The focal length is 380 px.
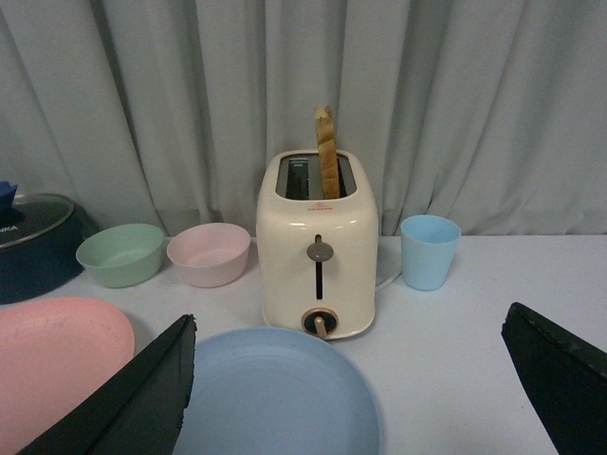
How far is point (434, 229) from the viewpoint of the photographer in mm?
523

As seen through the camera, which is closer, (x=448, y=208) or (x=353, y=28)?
(x=353, y=28)

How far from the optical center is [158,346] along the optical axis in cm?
8.6

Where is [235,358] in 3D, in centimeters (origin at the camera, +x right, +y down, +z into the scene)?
(-7.3, 13.6, 40.5)

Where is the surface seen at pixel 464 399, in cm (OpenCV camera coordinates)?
(15.8, 16.5, 36.9)

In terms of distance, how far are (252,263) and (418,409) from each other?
0.31 metres

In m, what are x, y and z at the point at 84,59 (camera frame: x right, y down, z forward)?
(-0.273, -0.216, 0.466)

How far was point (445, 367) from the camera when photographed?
40.2 centimetres

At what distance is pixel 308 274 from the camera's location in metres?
0.38

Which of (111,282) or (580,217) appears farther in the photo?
(580,217)

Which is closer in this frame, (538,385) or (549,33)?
(538,385)

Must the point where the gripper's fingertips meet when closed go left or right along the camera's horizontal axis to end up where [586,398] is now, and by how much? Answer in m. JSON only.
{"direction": "right", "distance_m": 0.045}

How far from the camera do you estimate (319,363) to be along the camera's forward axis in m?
0.39

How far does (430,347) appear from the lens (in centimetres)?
42.7

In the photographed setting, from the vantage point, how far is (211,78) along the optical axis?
0.47 meters

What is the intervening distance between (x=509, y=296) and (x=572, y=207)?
20.9 cm

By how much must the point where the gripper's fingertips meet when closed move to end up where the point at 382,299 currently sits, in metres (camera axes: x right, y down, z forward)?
(0.096, 0.066, 0.397)

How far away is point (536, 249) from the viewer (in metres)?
0.59

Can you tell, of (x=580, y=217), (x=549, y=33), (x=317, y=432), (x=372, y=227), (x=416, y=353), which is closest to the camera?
(x=317, y=432)

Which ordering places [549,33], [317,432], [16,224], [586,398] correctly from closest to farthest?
[586,398] < [317,432] < [549,33] < [16,224]

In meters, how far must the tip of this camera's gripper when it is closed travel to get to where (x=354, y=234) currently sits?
0.27

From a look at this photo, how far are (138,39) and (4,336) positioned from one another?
1.277ft

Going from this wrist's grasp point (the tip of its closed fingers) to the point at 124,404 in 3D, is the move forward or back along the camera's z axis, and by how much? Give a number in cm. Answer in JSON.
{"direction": "back", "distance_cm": 2.8}

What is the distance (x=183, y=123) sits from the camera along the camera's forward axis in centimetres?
50.1

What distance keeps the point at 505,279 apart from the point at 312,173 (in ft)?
1.02

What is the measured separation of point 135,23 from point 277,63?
0.589 ft

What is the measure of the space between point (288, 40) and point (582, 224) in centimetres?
54.8
